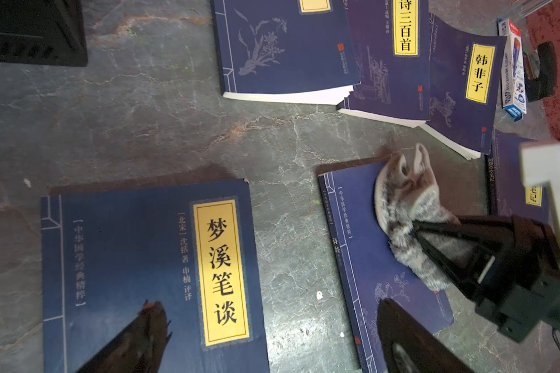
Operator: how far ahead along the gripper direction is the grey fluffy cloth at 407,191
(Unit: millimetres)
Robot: About 145 millimetres
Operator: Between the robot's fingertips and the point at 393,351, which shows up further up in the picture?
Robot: The robot's fingertips
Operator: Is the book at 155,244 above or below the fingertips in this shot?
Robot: Above
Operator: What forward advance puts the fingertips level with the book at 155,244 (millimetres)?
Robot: About 59 millimetres
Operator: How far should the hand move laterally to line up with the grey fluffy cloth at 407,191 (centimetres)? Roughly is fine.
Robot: 14 centimetres right
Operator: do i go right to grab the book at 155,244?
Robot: No
